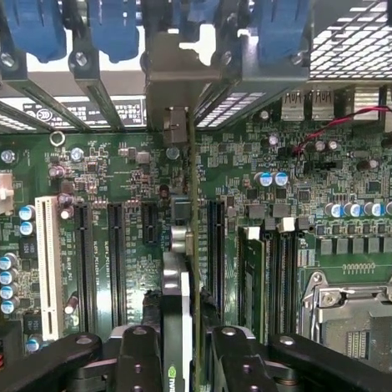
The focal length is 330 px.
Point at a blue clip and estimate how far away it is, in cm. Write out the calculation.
Pixel: (112, 29)
Opposite edges: (92, 32), (137, 28)
Span in pixels = √((137 − 92)² + (32 − 28)²) = 45 px
True span ≈ 1.1 cm
Distance from the camera = focal length × true span ÷ span in pixels = 330 × 1.1 ÷ 45 = 8.1 cm
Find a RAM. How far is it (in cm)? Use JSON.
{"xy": [253, 276], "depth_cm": 18.8}
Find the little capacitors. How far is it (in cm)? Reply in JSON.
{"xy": [8, 280], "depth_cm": 19.7}
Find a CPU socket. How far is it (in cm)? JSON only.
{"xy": [353, 313], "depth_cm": 21.2}
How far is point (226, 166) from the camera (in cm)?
20.5
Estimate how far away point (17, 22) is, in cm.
7.6
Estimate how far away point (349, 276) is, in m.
0.213
